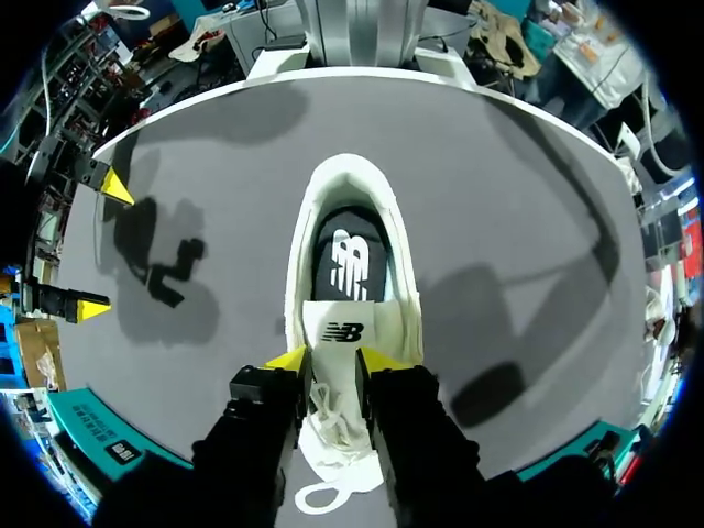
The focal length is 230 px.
3D dist the point at (167, 311) to the white tongue at (340, 331) - 249 mm
3D dist the point at (319, 136) to the point at (492, 240) - 241 mm
3D dist the point at (417, 111) to the point at (243, 273) - 305 mm
3D dist the point at (483, 103) to the point at (290, 149) - 319 mm
